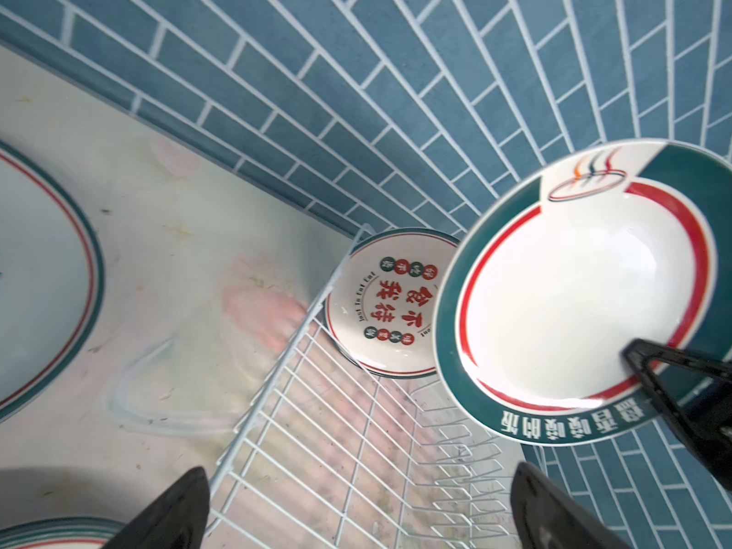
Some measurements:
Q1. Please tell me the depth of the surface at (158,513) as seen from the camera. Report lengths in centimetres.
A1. 6.7 cm

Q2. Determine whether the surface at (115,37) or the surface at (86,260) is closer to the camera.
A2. the surface at (86,260)

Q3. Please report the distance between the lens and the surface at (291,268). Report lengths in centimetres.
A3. 41.2 cm

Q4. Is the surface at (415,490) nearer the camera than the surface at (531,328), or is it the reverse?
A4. the surface at (531,328)

